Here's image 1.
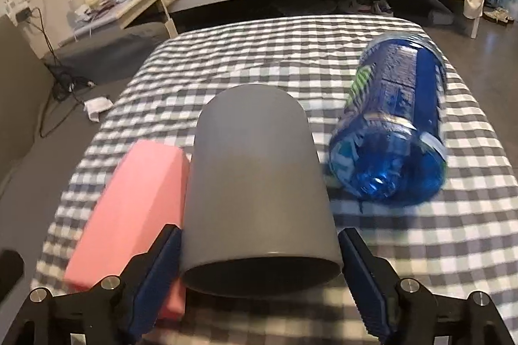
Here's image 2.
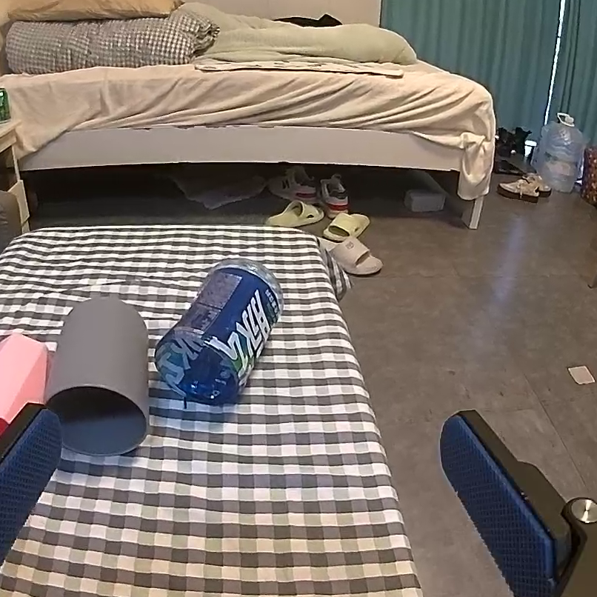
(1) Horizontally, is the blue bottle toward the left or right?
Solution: Left.
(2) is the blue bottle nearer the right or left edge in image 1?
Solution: Right.
